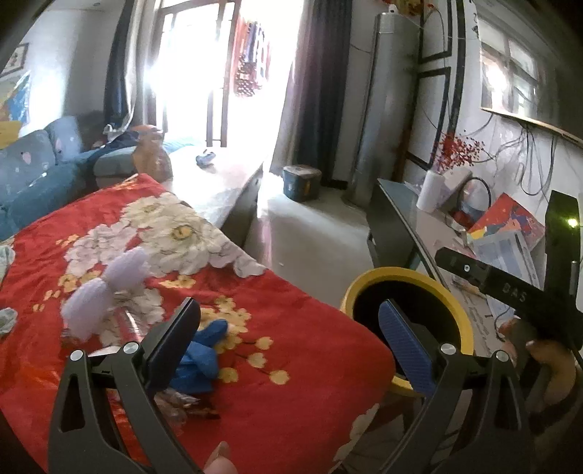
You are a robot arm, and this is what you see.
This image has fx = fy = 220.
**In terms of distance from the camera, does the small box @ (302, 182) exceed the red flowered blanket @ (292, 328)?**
yes

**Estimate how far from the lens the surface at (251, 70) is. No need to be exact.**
around 215 cm

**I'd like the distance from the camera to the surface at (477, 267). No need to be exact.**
around 13 cm

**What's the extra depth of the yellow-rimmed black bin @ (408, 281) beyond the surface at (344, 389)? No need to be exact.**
around 25 cm

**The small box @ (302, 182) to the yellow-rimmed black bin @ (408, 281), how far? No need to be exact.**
around 147 cm

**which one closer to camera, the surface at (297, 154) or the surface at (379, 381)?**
the surface at (379, 381)

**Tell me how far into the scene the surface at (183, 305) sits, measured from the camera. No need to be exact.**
around 9 cm

